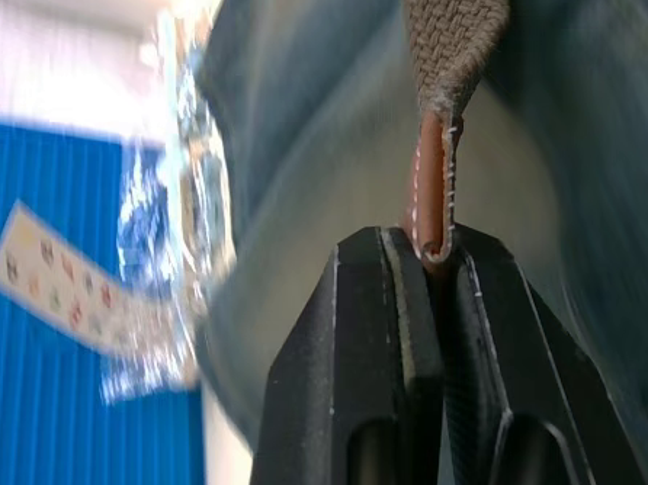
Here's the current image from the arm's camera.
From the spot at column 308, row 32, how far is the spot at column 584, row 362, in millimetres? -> Roughly 208 mm.
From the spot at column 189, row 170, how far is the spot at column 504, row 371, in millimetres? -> Roughly 394 mm.
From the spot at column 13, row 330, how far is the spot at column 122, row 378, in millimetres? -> Roughly 87 mm.
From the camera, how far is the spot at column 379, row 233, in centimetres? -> Roughly 8 cm.
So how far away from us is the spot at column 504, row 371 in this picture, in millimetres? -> Roughly 60 mm.
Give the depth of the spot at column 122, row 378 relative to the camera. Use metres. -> Roughly 0.46 m.
